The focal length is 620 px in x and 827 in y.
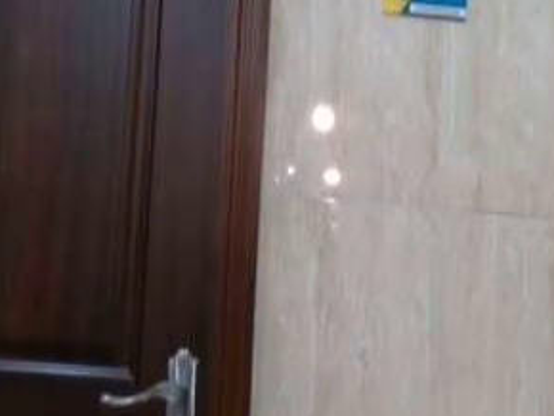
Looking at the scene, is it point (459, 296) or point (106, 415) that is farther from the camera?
point (106, 415)

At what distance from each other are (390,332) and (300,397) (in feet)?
0.46

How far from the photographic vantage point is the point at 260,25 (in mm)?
902

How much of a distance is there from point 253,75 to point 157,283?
28.5cm

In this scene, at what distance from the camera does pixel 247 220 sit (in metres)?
0.86

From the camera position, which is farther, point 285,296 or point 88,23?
point 88,23

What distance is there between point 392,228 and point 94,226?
462 millimetres

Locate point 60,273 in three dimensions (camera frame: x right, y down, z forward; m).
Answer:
(-0.324, 0.080, 1.004)

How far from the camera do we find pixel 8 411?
982mm

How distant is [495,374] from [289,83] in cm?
42.3

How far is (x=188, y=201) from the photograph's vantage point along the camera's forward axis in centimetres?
99.8

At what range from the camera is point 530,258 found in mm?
833

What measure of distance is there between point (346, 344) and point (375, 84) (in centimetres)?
28.0

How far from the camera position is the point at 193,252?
98.6cm

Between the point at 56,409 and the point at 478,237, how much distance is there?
0.66 metres

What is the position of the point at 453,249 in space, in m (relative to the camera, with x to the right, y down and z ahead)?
(0.250, 0.042, 0.847)

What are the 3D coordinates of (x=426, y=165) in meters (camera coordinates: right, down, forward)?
(0.215, -0.046, 0.869)

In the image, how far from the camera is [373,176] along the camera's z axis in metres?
0.88

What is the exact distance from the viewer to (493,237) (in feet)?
2.77

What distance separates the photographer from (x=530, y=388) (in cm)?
80.7

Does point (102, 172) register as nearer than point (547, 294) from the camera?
No
